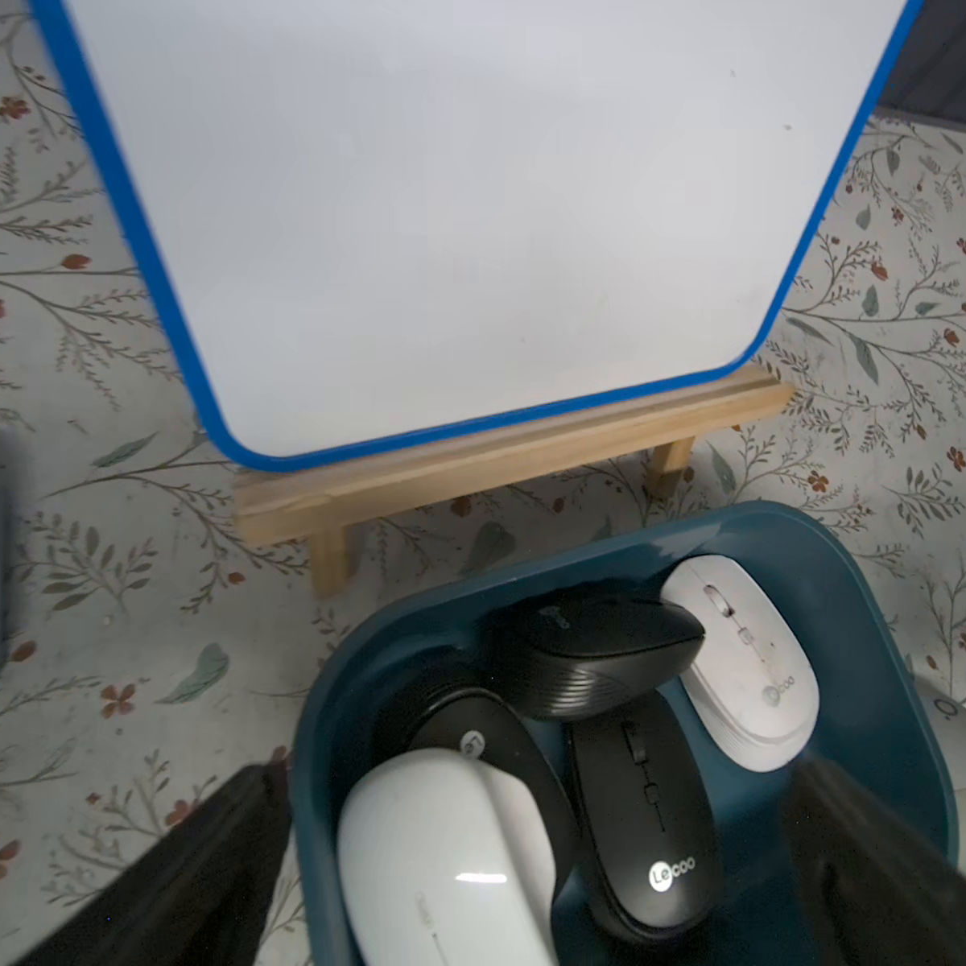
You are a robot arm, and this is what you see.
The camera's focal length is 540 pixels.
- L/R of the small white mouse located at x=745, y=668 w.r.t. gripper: Right
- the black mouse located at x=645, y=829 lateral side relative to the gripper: Right
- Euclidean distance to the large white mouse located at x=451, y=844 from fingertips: 10.3 cm
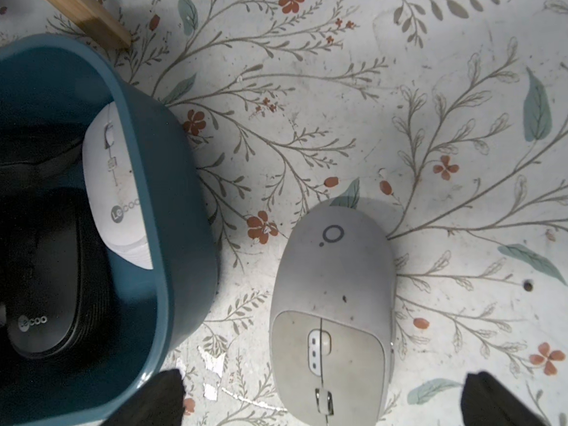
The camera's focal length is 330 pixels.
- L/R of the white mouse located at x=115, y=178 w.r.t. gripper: Left
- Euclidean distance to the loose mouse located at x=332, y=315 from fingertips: 5.5 cm
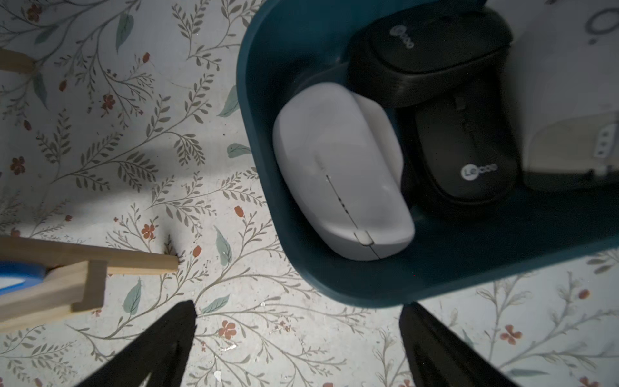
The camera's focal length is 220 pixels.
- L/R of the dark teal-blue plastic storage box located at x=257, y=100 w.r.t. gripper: Left
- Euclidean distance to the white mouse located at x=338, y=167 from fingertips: 6.7 cm
